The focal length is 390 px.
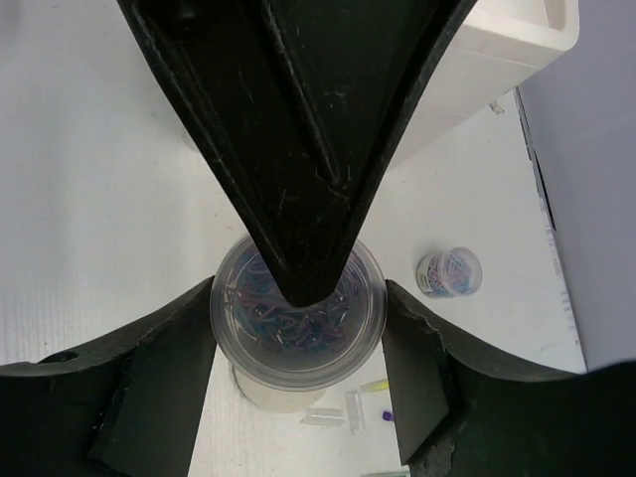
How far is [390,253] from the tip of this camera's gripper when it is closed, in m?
0.353

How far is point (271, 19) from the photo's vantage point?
76 mm

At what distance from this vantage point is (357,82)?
8.5 centimetres

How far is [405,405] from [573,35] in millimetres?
327

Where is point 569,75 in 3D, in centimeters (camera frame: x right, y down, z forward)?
(40.0, -26.9, 61.1)

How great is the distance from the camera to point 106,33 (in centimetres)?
40.9

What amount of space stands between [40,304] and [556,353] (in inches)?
25.43

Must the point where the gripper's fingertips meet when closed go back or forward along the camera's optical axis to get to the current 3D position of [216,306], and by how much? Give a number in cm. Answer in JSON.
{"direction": "back", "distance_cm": 2.0}

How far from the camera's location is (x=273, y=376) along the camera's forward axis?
0.421ft

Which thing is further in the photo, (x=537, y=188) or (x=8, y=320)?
(x=537, y=188)

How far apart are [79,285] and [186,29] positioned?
0.345 meters

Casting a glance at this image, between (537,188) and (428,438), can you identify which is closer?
(428,438)

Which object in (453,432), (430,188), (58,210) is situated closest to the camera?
(453,432)

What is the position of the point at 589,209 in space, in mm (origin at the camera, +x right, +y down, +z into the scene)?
(422, -55, 599)

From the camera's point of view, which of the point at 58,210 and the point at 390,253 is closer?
the point at 58,210

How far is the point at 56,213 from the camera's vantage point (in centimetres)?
35.6

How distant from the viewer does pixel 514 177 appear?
24.00 inches

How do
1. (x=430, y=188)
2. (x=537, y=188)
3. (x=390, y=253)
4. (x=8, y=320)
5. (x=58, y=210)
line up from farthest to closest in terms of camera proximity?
1. (x=537, y=188)
2. (x=430, y=188)
3. (x=390, y=253)
4. (x=58, y=210)
5. (x=8, y=320)

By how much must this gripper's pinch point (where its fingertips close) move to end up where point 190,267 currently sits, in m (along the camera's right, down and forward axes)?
(-0.123, 0.007, 0.243)

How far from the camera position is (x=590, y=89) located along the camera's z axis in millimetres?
584

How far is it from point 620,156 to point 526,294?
0.239m

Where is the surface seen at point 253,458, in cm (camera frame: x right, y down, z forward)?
(-6.3, 21.0, 37.8)

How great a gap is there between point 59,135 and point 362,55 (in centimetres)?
39.2

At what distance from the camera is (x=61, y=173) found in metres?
0.365

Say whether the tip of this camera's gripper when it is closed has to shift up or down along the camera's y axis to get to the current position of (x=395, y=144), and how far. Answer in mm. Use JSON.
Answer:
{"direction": "up", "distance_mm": 40}

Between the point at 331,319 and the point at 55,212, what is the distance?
1.117 feet

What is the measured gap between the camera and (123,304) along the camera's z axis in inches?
14.26
